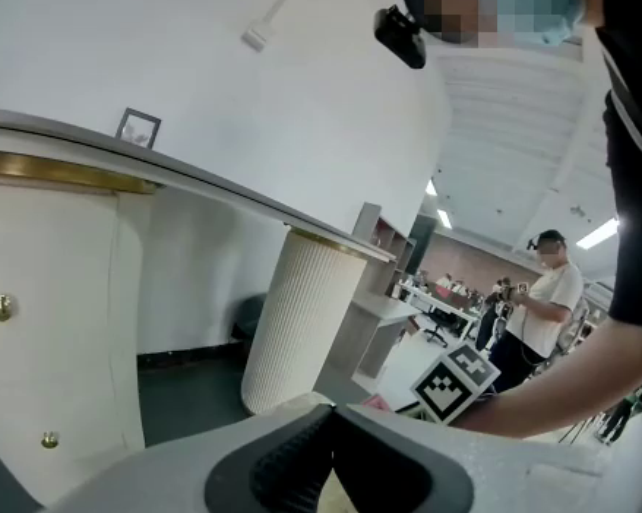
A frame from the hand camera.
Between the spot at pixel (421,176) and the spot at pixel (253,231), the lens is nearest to the spot at pixel (253,231).
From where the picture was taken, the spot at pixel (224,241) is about 864 millimetres away.
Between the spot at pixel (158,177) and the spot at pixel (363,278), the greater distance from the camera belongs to the spot at pixel (363,278).
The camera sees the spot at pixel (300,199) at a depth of 1082 millimetres.
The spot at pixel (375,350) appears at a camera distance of 1823 millimetres.
